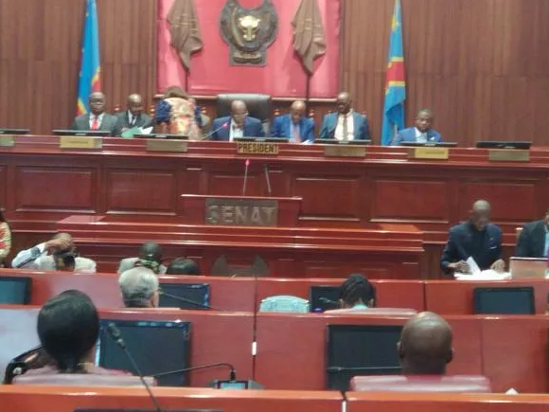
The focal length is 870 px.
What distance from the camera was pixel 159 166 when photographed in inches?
302

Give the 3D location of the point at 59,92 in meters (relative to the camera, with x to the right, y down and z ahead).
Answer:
(-2.50, -1.32, 10.18)

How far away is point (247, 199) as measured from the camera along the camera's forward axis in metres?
6.91

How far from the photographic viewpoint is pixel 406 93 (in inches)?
396

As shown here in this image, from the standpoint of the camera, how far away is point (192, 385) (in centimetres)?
354

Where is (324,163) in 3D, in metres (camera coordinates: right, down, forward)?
(0.44, -0.38, 7.69)

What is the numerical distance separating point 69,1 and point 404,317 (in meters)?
7.73

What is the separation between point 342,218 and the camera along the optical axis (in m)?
7.78

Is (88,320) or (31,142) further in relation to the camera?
(31,142)

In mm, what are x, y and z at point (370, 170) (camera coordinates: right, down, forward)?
(861, -322, 7761)

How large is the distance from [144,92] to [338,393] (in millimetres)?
8331

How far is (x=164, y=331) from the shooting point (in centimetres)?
347

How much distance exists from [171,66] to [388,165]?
138 inches

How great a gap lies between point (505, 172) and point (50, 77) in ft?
17.7

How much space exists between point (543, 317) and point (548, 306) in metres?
0.73

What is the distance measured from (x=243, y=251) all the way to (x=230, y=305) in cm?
201

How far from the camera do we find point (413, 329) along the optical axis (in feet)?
8.94

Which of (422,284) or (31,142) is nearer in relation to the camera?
(422,284)

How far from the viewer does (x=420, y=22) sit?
32.9 feet

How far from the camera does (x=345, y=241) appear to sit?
6.68 m

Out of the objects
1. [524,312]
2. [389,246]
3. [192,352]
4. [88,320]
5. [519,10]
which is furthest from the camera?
[519,10]

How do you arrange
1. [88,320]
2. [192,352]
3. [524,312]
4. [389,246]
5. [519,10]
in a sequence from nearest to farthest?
[88,320] < [192,352] < [524,312] < [389,246] < [519,10]

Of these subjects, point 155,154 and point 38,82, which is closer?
point 155,154
